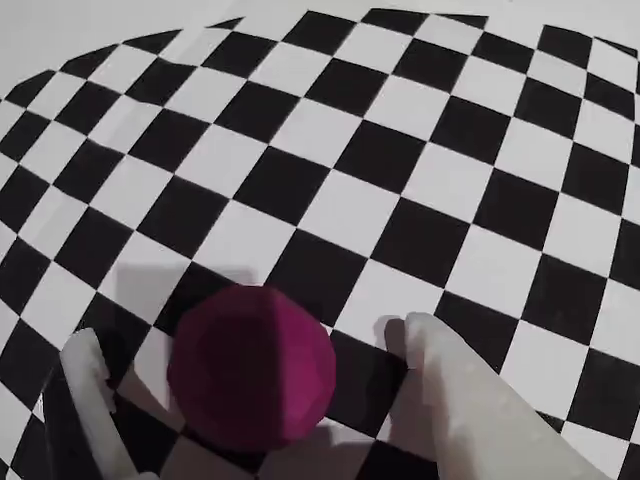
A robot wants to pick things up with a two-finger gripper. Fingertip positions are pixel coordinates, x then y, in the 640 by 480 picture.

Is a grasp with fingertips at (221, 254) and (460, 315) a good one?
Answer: No

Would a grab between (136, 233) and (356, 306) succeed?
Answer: No

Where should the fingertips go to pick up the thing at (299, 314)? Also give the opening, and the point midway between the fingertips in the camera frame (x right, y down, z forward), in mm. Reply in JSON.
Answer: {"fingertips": [[164, 458], [364, 310]], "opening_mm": 57, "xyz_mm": [-21, 32, 112]}

